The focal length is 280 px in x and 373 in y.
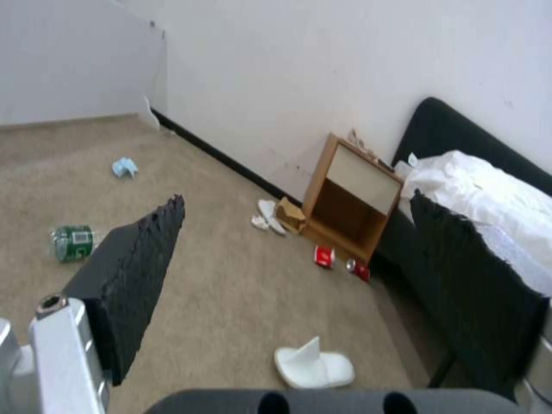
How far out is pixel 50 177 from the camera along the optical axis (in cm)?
83.5

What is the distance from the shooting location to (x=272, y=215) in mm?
1465

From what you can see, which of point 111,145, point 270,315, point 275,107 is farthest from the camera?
point 275,107

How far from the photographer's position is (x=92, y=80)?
47.03 inches

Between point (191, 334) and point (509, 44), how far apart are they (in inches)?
77.74

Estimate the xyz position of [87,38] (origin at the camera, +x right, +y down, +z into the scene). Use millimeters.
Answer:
(-749, -500, 1089)

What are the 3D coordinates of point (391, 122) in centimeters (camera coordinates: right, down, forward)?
(69.3, -38.9, 169.3)

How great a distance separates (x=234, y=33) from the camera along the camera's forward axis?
164.4 centimetres

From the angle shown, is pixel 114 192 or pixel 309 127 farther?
pixel 309 127

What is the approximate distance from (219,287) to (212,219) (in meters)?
0.350

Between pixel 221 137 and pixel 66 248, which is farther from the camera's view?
pixel 221 137

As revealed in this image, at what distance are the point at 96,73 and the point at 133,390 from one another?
1.107m

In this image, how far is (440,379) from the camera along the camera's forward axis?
88.8 centimetres

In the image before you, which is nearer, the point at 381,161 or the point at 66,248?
the point at 66,248

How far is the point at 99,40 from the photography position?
3.783 feet

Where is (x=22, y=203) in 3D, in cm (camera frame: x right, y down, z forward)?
(-65.2, -0.7, 70.4)

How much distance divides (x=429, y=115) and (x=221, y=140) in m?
1.268

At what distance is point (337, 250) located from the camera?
5.084 ft

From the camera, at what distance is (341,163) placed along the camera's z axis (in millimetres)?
1454

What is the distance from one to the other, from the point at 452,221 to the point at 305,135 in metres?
1.679

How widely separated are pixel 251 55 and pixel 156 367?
1.443 metres

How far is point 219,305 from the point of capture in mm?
796

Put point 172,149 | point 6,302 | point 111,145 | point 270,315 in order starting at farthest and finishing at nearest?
point 172,149
point 111,145
point 270,315
point 6,302
